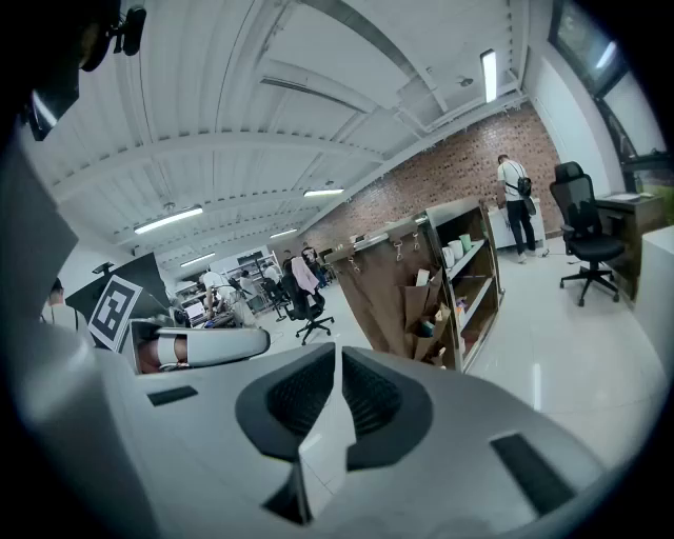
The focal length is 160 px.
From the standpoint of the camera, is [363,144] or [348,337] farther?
[363,144]

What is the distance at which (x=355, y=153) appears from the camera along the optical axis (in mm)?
2677

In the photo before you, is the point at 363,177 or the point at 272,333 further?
the point at 363,177

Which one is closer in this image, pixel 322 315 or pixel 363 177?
pixel 322 315

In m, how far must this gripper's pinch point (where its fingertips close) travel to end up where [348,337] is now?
1.920

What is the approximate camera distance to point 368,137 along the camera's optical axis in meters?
2.447

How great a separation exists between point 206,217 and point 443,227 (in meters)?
4.434

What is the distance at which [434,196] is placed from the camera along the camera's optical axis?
282.6 centimetres

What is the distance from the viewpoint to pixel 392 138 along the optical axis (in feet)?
8.637

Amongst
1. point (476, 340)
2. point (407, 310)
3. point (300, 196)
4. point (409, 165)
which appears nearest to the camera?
point (407, 310)

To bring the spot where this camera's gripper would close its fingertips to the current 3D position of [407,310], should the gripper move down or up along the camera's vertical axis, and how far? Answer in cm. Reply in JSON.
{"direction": "down", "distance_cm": 8.5}

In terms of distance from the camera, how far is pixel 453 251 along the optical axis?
74.2 centimetres

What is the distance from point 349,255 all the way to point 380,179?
3959 mm

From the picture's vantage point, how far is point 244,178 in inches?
94.20

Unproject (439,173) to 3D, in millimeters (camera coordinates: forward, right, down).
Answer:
(2566, 2012, -1888)

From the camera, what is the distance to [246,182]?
2.540m

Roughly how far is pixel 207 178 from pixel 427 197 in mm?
4092

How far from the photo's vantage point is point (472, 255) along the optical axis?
753 mm

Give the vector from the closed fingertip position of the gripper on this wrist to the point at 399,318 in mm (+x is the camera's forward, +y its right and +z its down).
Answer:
(400, 215, 120)

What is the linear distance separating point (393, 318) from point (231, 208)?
3.740m

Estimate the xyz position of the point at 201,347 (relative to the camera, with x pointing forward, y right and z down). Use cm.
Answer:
(8.8, -10.2, 6.0)

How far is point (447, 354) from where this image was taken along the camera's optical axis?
63.8 cm

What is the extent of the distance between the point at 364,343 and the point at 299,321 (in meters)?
1.714

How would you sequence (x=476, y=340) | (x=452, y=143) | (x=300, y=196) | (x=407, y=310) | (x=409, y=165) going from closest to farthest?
(x=407, y=310) → (x=476, y=340) → (x=452, y=143) → (x=409, y=165) → (x=300, y=196)

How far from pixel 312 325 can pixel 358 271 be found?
1990 millimetres

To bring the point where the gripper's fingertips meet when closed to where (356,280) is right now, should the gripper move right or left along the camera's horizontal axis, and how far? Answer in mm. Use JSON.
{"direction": "right", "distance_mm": 79}

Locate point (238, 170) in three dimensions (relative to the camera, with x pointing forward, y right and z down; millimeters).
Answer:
(2096, -1640, -1603)
